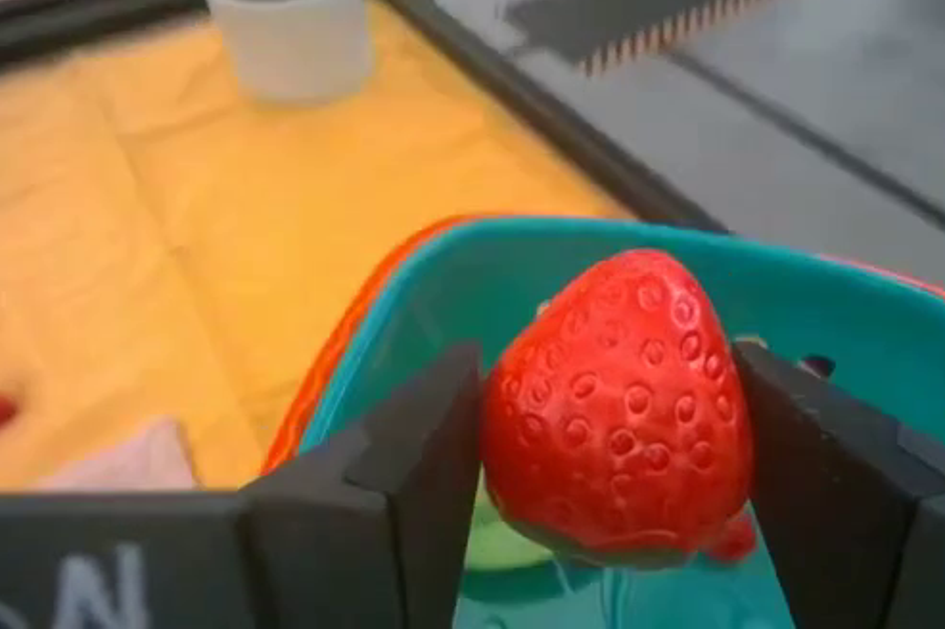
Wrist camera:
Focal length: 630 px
[request] The strawberry at (620, 405) — how wide is it in reality (centimeters)?
[reply] 4 centimeters
